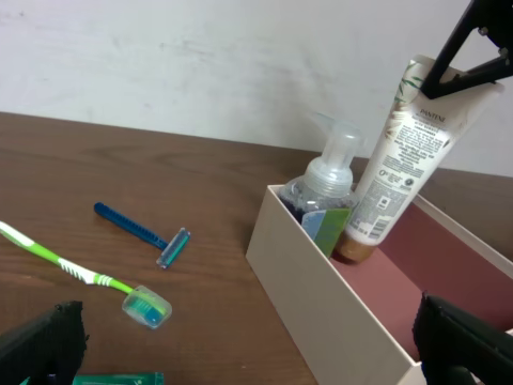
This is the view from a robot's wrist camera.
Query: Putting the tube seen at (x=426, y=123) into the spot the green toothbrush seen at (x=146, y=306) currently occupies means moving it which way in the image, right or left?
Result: Left
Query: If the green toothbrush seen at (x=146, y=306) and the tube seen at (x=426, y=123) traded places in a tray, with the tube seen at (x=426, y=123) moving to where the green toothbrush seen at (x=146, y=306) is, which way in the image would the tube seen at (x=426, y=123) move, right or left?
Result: Left
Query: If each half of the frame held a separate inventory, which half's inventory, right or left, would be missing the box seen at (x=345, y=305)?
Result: Left
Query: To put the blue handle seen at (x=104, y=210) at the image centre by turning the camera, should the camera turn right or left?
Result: Left
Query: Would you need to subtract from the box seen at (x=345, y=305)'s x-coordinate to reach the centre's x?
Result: Yes
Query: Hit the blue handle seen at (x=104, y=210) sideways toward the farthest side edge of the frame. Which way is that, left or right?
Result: Right
